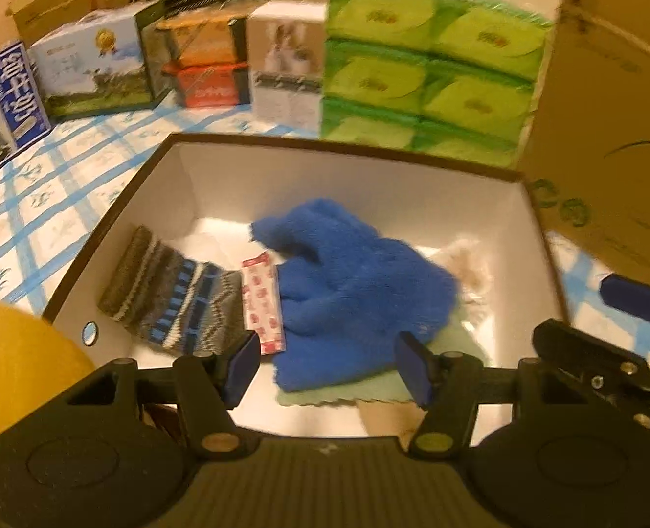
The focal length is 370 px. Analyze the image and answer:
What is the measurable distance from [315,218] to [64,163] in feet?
1.699

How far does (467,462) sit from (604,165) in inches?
15.91

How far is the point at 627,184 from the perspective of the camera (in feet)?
0.960

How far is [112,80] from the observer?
1.793ft

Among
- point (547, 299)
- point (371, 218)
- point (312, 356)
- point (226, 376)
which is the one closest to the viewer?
point (226, 376)

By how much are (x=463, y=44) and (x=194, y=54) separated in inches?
17.02

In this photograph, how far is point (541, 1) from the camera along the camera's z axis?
579mm

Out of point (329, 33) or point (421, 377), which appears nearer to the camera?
point (421, 377)

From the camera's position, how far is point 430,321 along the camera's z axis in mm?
237

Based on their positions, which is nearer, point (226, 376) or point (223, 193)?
point (226, 376)

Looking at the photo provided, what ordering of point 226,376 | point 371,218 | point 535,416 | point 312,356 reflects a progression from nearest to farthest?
1. point 535,416
2. point 226,376
3. point 312,356
4. point 371,218

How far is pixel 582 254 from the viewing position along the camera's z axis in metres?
0.377

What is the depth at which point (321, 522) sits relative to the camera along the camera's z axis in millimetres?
42

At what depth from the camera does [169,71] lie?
54.0cm

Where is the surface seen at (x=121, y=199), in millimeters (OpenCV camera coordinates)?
(-168, -51, 265)

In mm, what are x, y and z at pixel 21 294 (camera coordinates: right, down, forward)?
(-367, 41, 327)

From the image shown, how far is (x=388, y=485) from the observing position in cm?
5.0

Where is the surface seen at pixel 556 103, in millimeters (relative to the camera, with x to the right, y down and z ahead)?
(253, -172, 312)

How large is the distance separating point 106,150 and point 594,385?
66.5cm

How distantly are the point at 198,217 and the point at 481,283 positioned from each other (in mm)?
315

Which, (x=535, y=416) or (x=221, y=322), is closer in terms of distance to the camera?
(x=535, y=416)

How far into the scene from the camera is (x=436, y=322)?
237mm

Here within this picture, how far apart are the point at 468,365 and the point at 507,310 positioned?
0.236 meters
